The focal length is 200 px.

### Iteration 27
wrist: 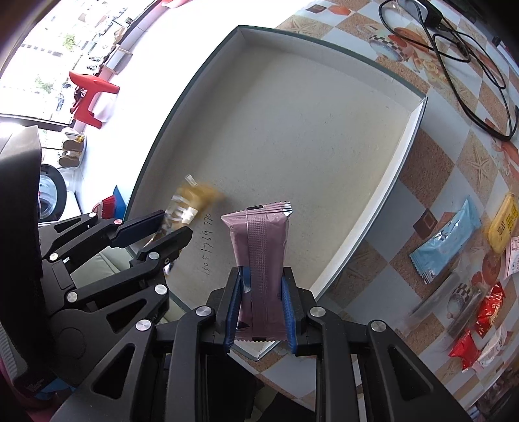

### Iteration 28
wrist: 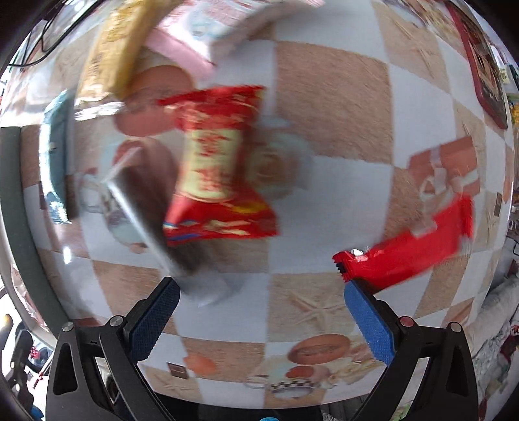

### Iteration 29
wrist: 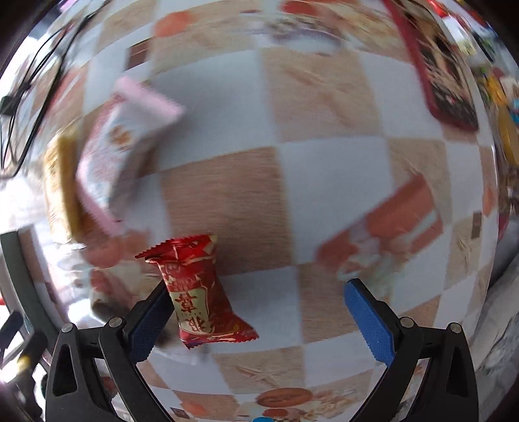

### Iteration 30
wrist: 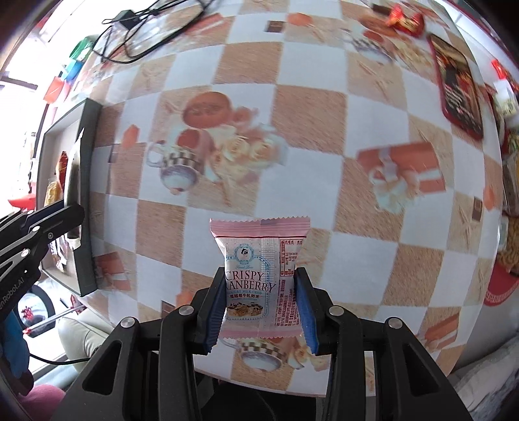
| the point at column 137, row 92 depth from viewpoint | 19.2 cm |
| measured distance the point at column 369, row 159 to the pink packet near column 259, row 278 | 15.3 cm |
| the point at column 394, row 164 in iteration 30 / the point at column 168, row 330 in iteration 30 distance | 22.3 cm |
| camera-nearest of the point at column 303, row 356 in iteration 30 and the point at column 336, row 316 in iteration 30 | The point at column 336, row 316 in iteration 30 |
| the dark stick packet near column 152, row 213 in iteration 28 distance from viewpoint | 10.4 cm |
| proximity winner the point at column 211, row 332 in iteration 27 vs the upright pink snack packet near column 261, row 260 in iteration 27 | The point at column 211, row 332 in iteration 27 |
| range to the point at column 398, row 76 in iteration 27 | 11.0 cm |
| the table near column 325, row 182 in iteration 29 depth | 11.6 cm |
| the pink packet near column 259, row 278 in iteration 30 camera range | 10.9 cm |
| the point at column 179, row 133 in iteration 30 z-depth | 19.3 cm |
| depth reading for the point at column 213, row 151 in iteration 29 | 11.2 cm |
